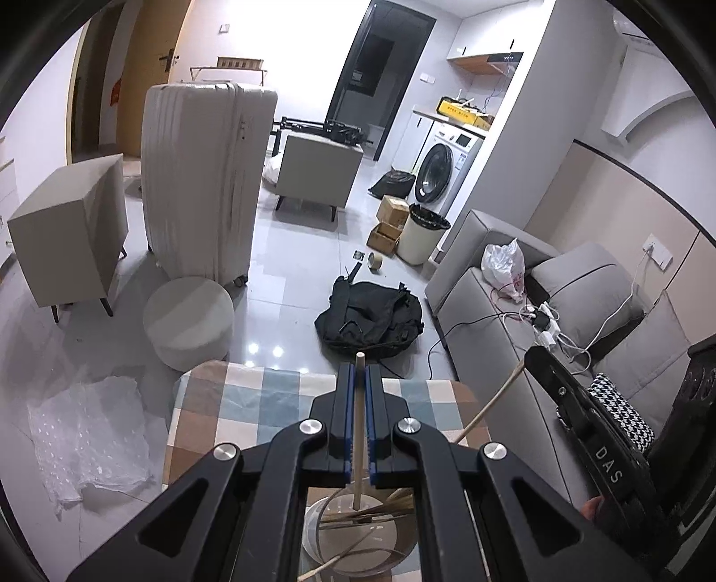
Point to a glossy floor.
x=286, y=251

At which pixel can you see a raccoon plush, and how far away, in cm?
not in view

